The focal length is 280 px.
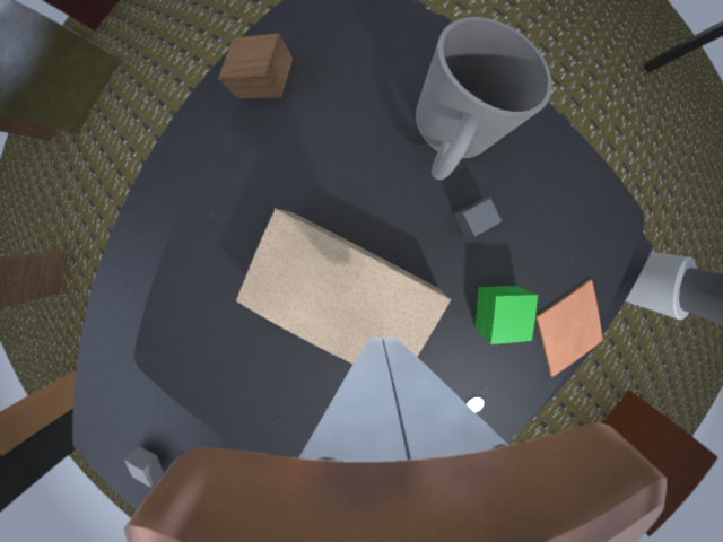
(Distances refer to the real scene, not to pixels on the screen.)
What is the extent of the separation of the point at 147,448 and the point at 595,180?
0.708m

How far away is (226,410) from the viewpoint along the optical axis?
0.267 meters

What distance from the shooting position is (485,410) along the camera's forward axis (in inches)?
9.93

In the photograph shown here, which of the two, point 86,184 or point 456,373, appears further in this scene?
point 86,184

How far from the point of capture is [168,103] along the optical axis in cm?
106.5

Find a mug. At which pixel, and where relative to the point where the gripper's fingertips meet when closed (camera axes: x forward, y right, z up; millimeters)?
[487,76], offset (15, 90, 198)

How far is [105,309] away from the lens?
0.264 m

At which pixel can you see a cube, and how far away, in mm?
(505, 314), 198 mm

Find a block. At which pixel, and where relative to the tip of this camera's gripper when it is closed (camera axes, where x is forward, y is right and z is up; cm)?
[478, 217], offset (4.2, 7.8, 8.2)

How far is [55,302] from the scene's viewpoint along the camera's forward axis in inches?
50.58

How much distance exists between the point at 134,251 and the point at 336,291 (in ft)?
0.821

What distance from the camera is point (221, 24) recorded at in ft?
3.250

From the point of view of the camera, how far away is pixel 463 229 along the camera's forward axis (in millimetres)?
223

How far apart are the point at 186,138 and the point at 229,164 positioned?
0.069m

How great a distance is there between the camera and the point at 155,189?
9.44 inches

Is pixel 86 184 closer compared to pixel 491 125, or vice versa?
pixel 491 125

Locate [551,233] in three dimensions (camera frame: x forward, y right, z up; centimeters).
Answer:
(22.5, 18.1, 3.6)

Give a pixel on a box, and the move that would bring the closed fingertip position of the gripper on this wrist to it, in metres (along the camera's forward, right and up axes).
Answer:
(336, 290), offset (0.039, -0.030, 0.027)

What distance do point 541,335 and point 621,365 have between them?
176.1cm

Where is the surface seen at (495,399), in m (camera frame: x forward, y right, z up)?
(0.250, 0.139, -0.133)

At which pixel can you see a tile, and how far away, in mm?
(569, 328), 232 mm

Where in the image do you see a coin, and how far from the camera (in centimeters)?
[476, 403], 24.9 centimeters

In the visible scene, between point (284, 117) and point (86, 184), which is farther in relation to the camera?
point (86, 184)
